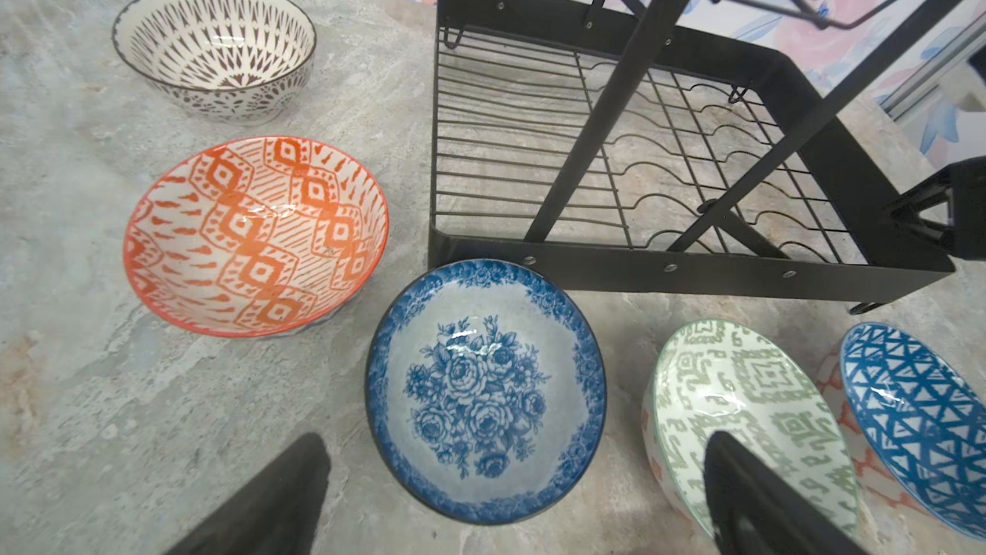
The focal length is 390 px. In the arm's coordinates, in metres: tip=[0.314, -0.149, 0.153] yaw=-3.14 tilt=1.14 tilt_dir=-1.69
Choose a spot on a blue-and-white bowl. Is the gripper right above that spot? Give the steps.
Blue-and-white bowl: pixel (484, 361)
Going straight down, the gripper lands at: (459, 498)
Gap right in the image ≈ 0.015 m
Gap up in the image ≈ 0.070 m
Image right, in the arm's axes = (cos(yaw), sin(yaw)) = (cos(-3.14), sin(-3.14)) = (-1.000, -0.002)
Image up, in the arm's axes = (-sin(yaw), cos(yaw)) = (0.002, -1.000)
Move = gap right × image right + gap up × image up = 0.015 × (-1.000, -0.002) + 0.070 × (0.002, -1.000) = (-0.015, -0.070) m
Target = tip + move = (0.314, -0.149) + (-0.015, -0.070) = (0.299, -0.219) m
Distance to move = √((-0.015)² + (-0.070)²) = 0.072 m
Lined up (within 0.02 m)? 0.072 ≥ 0.02, so no
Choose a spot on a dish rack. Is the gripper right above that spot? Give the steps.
Dish rack: pixel (581, 156)
Going straight down, the gripper lands at: (459, 498)
Gap right in the image ≈ 0.032 m
Gap up in the image ≈ 0.112 m
Image right, in the arm's axes = (cos(yaw), sin(yaw)) = (cos(-3.14), sin(-3.14)) = (-1.000, -0.002)
Image up, in the arm's axes = (-sin(yaw), cos(yaw)) = (0.002, -1.000)
Move = gap right × image right + gap up × image up = 0.032 × (-1.000, -0.002) + 0.112 × (0.002, -1.000) = (-0.032, -0.112) m
Target = tip + move = (0.314, -0.149) + (-0.032, -0.112) = (0.282, -0.261) m
Distance to move = √((-0.032)² + (-0.112)²) = 0.116 m
Lined up (within 0.02 m)? 0.116 ≥ 0.02, so no
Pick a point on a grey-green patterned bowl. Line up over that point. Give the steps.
Grey-green patterned bowl: pixel (728, 383)
Going straight down, the gripper lands at: (459, 498)
Gap right in the image ≈ 0.179 m
Gap up in the image ≈ 0.065 m
Image right, in the arm's axes = (cos(yaw), sin(yaw)) = (cos(-3.14), sin(-3.14)) = (-1.000, -0.002)
Image up, in the arm's axes = (-sin(yaw), cos(yaw)) = (0.002, -1.000)
Move = gap right × image right + gap up × image up = 0.179 × (-1.000, -0.002) + 0.065 × (0.002, -1.000) = (-0.179, -0.065) m
Target = tip + move = (0.314, -0.149) + (-0.179, -0.065) = (0.135, -0.214) m
Distance to move = √((-0.179)² + (-0.065)²) = 0.190 m
Lined up already (within 0.02 m)? 0.190 ≥ 0.02, so no
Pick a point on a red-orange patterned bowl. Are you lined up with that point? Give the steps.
Red-orange patterned bowl: pixel (256, 233)
Going straight down, the gripper lands at: (459, 498)
Gap right in the image ≈ -0.133 m
Gap up in the image ≈ 0.131 m
Image right, in the arm's axes = (cos(yaw), sin(yaw)) = (cos(-3.14), sin(-3.14)) = (-1.000, -0.002)
Image up, in the arm's axes = (-sin(yaw), cos(yaw)) = (0.002, -1.000)
Move = gap right × image right + gap up × image up = -0.133 × (-1.000, -0.002) + 0.131 × (0.002, -1.000) = (0.133, -0.131) m
Target = tip + move = (0.314, -0.149) + (0.133, -0.131) = (0.447, -0.280) m
Distance to move = √(0.133² + (-0.131)²) = 0.187 m
Lined up (within 0.02 m)? 0.187 ≥ 0.02, so no
